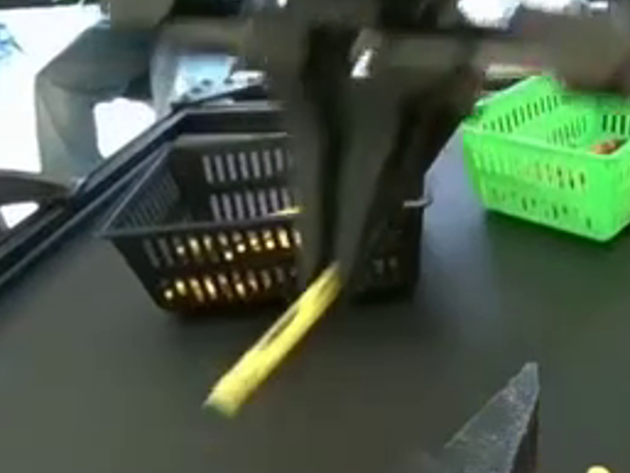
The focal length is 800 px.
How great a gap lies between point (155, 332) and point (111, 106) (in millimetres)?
2282

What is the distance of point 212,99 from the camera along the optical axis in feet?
2.228

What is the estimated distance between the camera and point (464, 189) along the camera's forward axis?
0.493 metres

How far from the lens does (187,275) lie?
15.79 inches

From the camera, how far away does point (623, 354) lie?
12.60 inches

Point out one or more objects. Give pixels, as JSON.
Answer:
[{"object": "yellow stick", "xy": [280, 346]}]

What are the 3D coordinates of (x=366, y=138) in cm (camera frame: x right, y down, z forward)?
(1.8, -3.3, 26.8)

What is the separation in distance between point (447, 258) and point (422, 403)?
118 millimetres

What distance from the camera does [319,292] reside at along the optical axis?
0.268 meters

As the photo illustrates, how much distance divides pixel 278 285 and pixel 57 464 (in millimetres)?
121

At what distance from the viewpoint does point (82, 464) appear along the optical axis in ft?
1.097

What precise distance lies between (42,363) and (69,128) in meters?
2.141

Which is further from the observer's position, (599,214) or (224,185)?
(224,185)

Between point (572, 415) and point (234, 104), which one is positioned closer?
point (572, 415)

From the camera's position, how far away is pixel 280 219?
37.6cm

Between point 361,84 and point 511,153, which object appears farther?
point 511,153

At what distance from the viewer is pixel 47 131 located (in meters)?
2.459

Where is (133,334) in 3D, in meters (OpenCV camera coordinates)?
(-0.084, 0.048, 0.414)
